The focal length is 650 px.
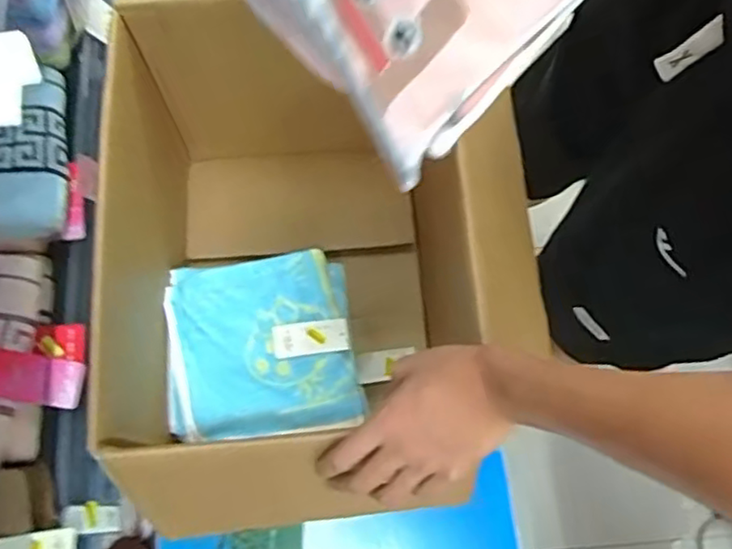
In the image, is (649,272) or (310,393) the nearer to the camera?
(649,272)

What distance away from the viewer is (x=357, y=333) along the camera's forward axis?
2.607 feet

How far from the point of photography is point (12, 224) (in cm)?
58.5

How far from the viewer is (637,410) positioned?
1.123 ft

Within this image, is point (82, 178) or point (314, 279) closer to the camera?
point (82, 178)

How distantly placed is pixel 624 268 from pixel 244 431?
40.3 cm

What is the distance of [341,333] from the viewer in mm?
705

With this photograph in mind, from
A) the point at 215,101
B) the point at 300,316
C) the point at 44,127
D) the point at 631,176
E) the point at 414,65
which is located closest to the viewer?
the point at 414,65

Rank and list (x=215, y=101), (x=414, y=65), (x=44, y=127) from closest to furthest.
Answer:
(x=414, y=65)
(x=44, y=127)
(x=215, y=101)

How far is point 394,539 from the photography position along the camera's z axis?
779mm

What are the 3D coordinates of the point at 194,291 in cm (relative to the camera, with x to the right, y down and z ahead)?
(-18.6, 1.8, 70.3)

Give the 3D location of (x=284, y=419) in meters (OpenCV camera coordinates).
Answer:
(-0.083, 0.148, 0.664)

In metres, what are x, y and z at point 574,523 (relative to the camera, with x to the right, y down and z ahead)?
(0.407, 0.486, 1.267)

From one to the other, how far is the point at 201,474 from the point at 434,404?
198 mm

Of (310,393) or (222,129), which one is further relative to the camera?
(222,129)

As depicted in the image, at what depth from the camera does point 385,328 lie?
0.797 m

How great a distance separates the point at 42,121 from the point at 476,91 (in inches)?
17.44

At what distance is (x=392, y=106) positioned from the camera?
0.366 metres

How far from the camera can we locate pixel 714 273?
0.492 metres

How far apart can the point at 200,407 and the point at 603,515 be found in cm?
93.5

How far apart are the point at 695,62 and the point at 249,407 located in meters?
0.503

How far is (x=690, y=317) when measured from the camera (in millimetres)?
536

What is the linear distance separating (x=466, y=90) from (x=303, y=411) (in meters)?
0.395
